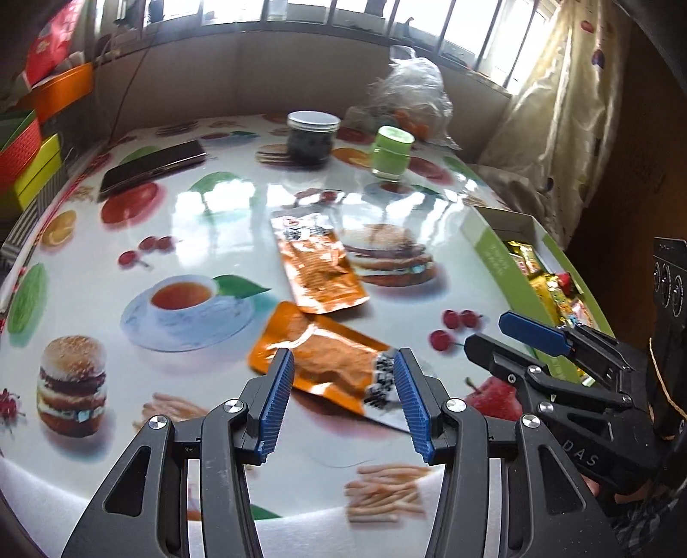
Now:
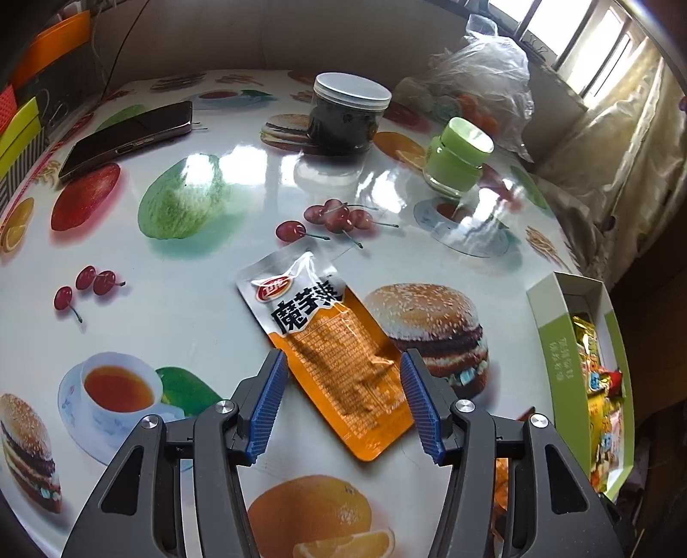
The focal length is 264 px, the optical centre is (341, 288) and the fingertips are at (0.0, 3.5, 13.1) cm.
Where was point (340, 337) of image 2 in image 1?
[326, 247]
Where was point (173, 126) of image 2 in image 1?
[193, 156]
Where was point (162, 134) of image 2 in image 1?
[185, 161]
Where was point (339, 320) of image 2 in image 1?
[325, 239]
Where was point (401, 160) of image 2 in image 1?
[353, 163]
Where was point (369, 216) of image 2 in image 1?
[335, 194]
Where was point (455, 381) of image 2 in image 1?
[410, 271]
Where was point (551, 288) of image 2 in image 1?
[474, 217]
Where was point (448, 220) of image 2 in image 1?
[392, 192]
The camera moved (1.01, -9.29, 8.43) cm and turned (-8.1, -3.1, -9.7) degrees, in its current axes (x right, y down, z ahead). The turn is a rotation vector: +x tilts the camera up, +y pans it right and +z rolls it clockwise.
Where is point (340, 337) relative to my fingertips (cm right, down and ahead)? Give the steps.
In image 1: (326, 247)
Lens distortion: small
Without the rotation = (326, 247) rotated by (8.1, 3.1, 9.7) degrees = (351, 207)
Shift in y = 207 - 337 = -130 px
Pixels from centre = 207 - 288 = -81 px
Depth = (focal length * move down - pixels from centre * move ahead) / shift = (264 * (-9.29) - (-81) * 8.43) / (-130) = (-2452.56 - (-682.83)) / (-130) = -1769.73 / (-130) = 13.6 cm
Right of the camera = (x - centre x) * depth / focal length = (340 - 341) * 13.6 / 264 = -0.1 cm
Down from the camera = (y - centre y) * depth / focal length = (337 - 288) * 13.6 / 264 = 2.5 cm
Offset = (right, down, depth) - fingertips = (-0.1, 2.5, 13.6) - (0.0, 3.5, 13.1) = (-0.1, -1.0, 0.5) cm
Between the fingers? maybe
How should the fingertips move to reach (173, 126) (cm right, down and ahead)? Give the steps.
In image 1: (193, 156)
Lens distortion: too large to triangulate
Depth ≈ 17.9 cm
Right of the camera ≈ -16.0 cm
Down from the camera ≈ -15.4 cm
Offset = (right, down, depth) - fingertips = (-16.0, -15.4, 17.9) - (0.0, 3.5, 13.1) = (-16.0, -18.9, 4.8) cm
Between the fingers? no
